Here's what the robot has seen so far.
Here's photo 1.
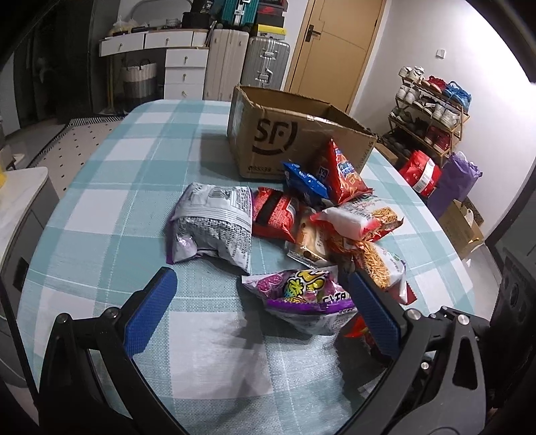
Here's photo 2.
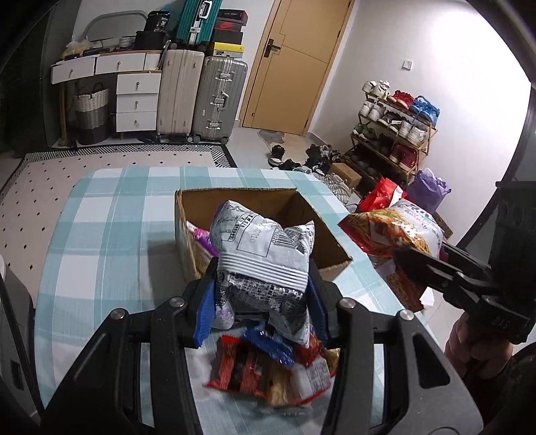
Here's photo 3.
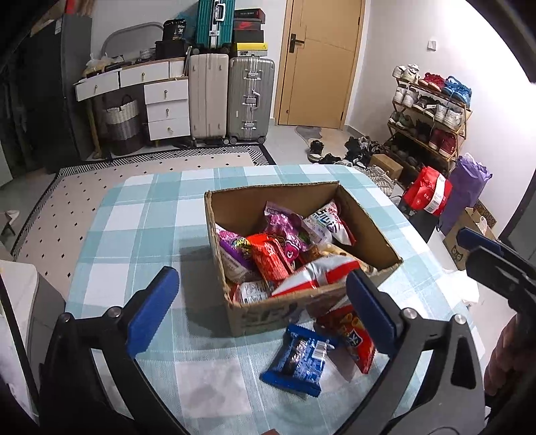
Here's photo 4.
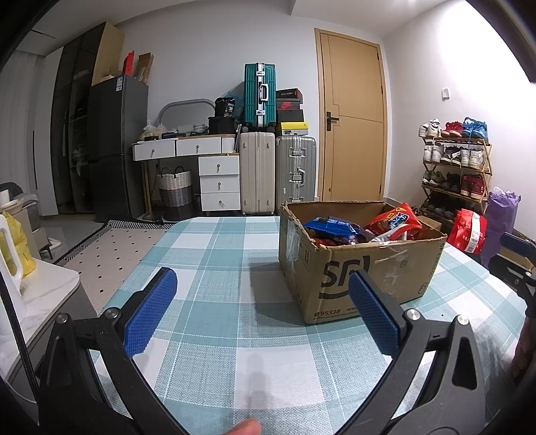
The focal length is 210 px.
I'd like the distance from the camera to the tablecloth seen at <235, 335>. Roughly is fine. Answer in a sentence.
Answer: The z-distance from the camera to the tablecloth seen at <235, 335> is 196 millimetres.
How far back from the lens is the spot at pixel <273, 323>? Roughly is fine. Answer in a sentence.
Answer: The distance between the lens and the spot at pixel <273, 323> is 215 millimetres.
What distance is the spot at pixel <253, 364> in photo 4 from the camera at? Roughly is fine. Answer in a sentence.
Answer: From where the picture was taken, the spot at pixel <253, 364> in photo 4 is about 159 millimetres away.
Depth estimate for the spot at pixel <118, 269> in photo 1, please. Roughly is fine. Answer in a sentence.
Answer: The range from the camera to the spot at pixel <118, 269> in photo 1 is 156 millimetres.
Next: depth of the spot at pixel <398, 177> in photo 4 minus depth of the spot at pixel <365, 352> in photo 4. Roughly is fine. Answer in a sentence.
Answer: Relative to the spot at pixel <365, 352> in photo 4, the spot at pixel <398, 177> in photo 4 is further back by 2001 millimetres.
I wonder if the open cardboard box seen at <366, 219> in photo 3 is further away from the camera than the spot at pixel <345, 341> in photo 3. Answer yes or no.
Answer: Yes.
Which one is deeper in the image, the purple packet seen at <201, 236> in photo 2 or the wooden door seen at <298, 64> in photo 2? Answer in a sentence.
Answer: Between the wooden door seen at <298, 64> in photo 2 and the purple packet seen at <201, 236> in photo 2, the object deeper in the scene is the wooden door.
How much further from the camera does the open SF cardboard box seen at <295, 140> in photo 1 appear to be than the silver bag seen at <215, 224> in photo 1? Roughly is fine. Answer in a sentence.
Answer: The distance from the camera to the open SF cardboard box seen at <295, 140> in photo 1 exceeds that to the silver bag seen at <215, 224> in photo 1 by 84 millimetres.
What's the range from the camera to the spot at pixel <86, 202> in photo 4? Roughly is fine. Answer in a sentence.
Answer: Seen from the camera, the spot at pixel <86, 202> in photo 4 lies at a depth of 1674 millimetres.
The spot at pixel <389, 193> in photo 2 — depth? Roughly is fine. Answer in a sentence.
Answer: Judging by eye, the spot at pixel <389, 193> in photo 2 is 950 millimetres from the camera.
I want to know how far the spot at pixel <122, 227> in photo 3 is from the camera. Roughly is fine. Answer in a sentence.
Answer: The photo places the spot at pixel <122, 227> in photo 3 at a depth of 323 millimetres.
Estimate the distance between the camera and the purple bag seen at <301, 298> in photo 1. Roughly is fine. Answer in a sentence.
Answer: The z-distance from the camera to the purple bag seen at <301, 298> in photo 1 is 128 millimetres.
